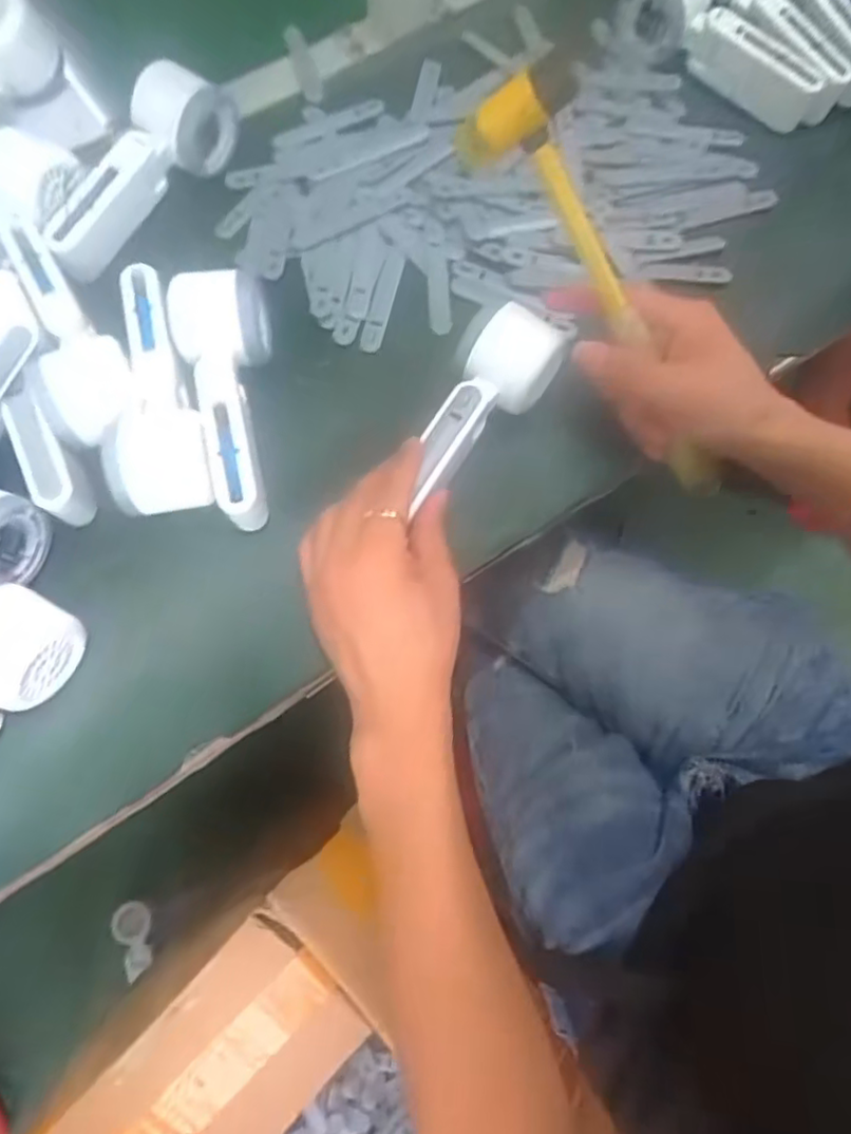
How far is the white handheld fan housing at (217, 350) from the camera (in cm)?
42.7
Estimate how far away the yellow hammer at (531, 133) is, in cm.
37.9
